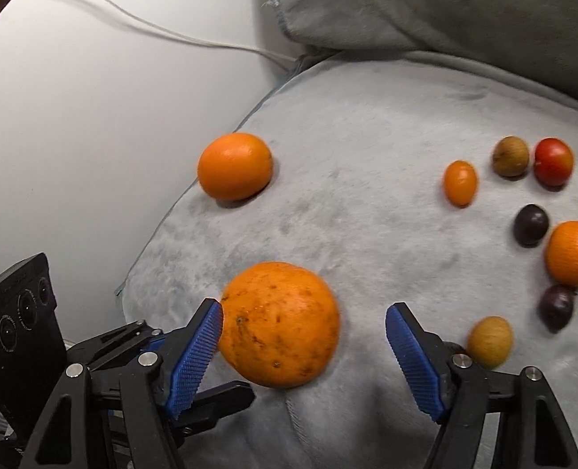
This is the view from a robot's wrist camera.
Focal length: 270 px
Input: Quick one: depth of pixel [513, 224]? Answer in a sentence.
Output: Looking through the camera, pixel [513, 224] is about 0.124 m away.
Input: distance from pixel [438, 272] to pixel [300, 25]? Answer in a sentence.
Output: distance from pixel [438, 272] to pixel [300, 25] is roughly 0.309 m
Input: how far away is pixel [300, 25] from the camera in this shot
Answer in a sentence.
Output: In this image, the depth of pixel [300, 25] is roughly 0.259 m.
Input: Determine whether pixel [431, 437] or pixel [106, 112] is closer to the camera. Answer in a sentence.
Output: Looking at pixel [431, 437] and pixel [106, 112], what sits nearer the lens is pixel [431, 437].
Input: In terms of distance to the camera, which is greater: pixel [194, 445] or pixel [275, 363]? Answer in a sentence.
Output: Between pixel [194, 445] and pixel [275, 363], the greater distance from the camera belongs to pixel [194, 445].
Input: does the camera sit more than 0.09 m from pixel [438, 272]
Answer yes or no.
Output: yes
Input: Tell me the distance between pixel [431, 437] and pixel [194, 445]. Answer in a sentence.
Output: Measured point to point, pixel [431, 437] and pixel [194, 445] are 0.168 m apart.
